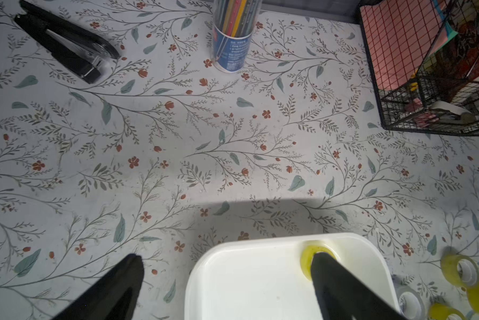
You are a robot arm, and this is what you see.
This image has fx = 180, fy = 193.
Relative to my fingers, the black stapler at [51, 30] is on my left.
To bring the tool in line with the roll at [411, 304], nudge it right.
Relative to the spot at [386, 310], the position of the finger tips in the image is higher.
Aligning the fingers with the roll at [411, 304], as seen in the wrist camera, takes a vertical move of 221 millimetres down.
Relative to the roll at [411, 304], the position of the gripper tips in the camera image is higher.
